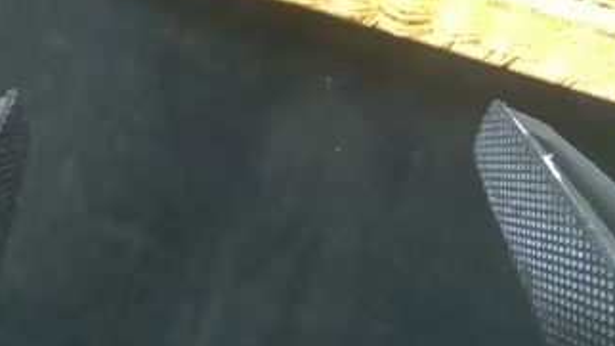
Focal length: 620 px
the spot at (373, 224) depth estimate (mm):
322
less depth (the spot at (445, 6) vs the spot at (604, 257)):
spot at (604, 257)
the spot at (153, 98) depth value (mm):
340
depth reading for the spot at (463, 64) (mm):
341
